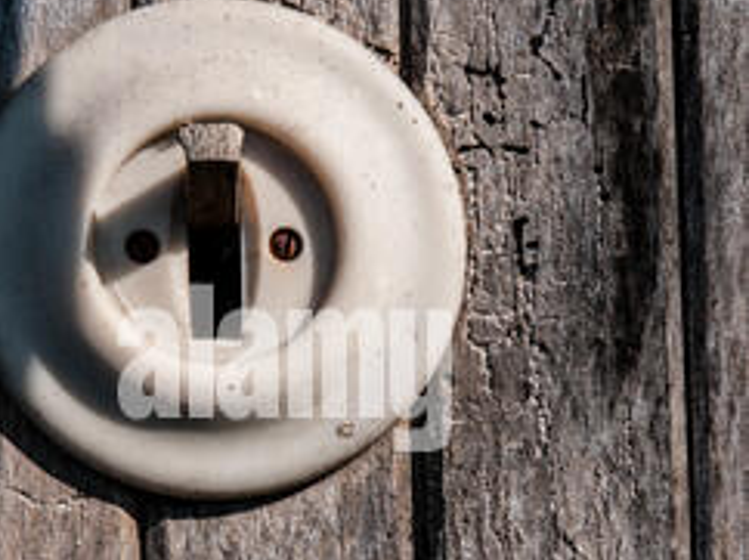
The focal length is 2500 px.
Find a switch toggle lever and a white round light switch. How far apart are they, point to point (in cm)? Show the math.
Switch toggle lever: pixel (215, 227), depth ≈ 33.0 cm
White round light switch: pixel (215, 245), depth ≈ 33.5 cm
Offset across the image ≈ 0.2 cm
Depth offset = 33.5 - 33.0 = 0.5 cm
Straight-line distance = √(offset across the image² + depth offset²) = √(0.2² + 0.5²) = 0.5 cm
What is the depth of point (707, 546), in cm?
34.4
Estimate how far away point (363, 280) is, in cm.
33.7
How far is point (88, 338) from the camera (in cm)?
33.5
